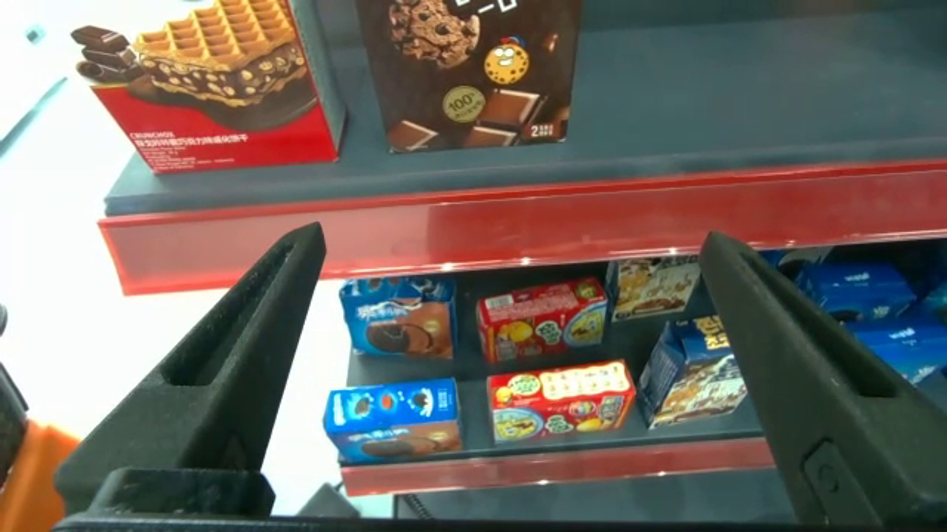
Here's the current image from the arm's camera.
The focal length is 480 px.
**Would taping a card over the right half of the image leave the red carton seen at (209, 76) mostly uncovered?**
yes

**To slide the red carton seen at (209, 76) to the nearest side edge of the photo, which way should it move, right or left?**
left

